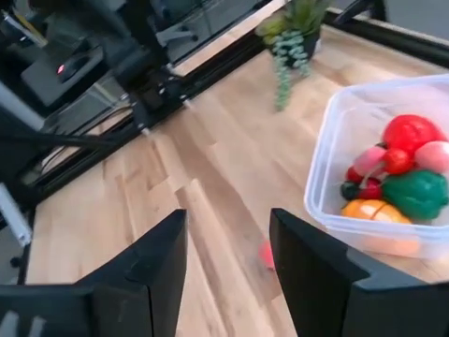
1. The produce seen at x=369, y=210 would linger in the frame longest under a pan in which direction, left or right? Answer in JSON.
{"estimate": "right"}
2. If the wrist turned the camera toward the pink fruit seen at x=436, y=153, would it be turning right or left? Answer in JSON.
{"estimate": "right"}
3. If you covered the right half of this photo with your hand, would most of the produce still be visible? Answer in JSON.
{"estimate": "no"}
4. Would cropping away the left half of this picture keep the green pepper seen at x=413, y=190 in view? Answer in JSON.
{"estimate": "yes"}
